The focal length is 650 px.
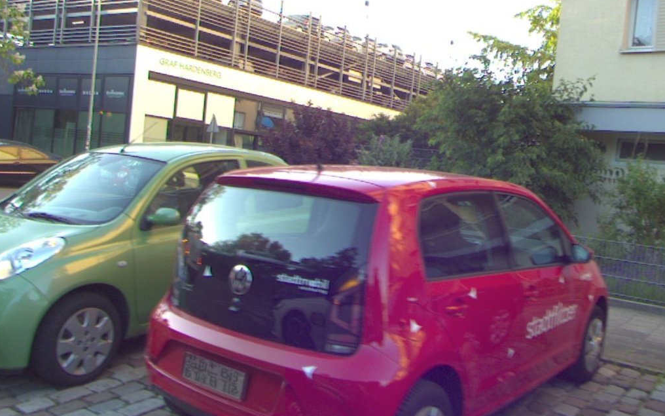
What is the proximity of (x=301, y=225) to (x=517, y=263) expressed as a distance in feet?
4.44

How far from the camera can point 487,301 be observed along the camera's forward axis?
3221 mm

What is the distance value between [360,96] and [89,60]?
16509 mm

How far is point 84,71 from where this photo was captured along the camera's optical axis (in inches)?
1178

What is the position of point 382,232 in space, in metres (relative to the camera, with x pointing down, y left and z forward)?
(0.10, -0.22, 2.76)

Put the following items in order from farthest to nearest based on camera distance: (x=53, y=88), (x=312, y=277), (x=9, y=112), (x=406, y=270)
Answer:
(x=9, y=112)
(x=53, y=88)
(x=312, y=277)
(x=406, y=270)

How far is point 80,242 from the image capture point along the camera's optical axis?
14.0 feet

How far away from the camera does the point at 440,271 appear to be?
2.98 meters

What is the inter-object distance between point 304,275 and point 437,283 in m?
1.32

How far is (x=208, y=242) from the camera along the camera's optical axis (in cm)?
336

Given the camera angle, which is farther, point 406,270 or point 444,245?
point 444,245

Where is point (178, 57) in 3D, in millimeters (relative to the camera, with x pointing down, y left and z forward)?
(-6476, 6868, 29325)

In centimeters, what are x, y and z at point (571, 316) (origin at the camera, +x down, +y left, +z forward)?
(70, -160, 424)

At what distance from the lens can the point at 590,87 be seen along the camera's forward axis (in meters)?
12.2

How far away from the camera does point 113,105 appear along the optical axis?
28.7 metres

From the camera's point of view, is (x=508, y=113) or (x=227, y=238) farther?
(x=508, y=113)

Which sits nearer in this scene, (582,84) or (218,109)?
(582,84)

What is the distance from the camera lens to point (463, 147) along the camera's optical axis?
11.7 metres

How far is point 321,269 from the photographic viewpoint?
411 cm

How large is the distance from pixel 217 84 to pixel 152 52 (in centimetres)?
373

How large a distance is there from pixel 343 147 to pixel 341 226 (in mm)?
9796

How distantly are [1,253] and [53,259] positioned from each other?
0.35 meters

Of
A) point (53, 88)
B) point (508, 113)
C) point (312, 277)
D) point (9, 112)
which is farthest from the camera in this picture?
point (9, 112)
